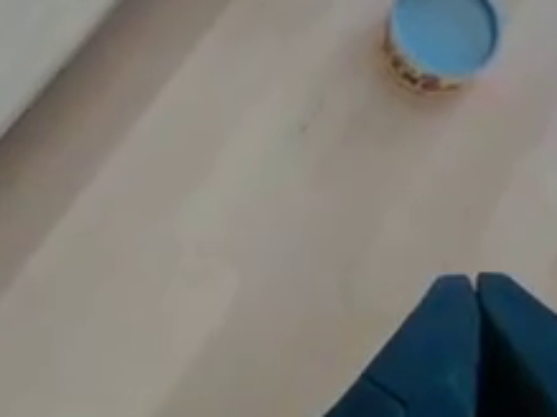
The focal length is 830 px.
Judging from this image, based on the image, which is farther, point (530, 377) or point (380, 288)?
point (380, 288)

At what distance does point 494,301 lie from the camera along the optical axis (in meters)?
0.10

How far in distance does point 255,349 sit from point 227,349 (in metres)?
0.01

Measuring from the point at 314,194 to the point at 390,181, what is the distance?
44 mm

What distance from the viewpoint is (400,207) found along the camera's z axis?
455 millimetres

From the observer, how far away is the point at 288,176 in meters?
0.45

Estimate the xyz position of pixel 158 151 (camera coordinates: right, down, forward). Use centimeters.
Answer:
(-6.1, -3.1, 44.8)

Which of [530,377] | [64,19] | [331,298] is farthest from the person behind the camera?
[331,298]

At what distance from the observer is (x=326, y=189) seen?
453 millimetres

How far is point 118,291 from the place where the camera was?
432 millimetres

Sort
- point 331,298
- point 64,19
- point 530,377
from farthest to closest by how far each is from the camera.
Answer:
point 331,298, point 64,19, point 530,377

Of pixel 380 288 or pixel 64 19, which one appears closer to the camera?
pixel 64 19

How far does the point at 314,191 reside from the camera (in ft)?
1.48

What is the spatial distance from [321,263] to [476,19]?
162mm

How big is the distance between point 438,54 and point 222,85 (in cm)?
12.0

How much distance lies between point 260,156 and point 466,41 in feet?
0.43

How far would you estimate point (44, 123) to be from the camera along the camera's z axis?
44.4cm

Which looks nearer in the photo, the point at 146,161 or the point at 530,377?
the point at 530,377

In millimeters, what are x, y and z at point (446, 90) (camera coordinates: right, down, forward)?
(97, -68, 461)

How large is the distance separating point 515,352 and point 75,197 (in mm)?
380

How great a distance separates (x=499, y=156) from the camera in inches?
18.36

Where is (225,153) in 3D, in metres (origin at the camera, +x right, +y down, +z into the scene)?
(-0.027, -0.030, 0.451)

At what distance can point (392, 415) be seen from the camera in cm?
6.8
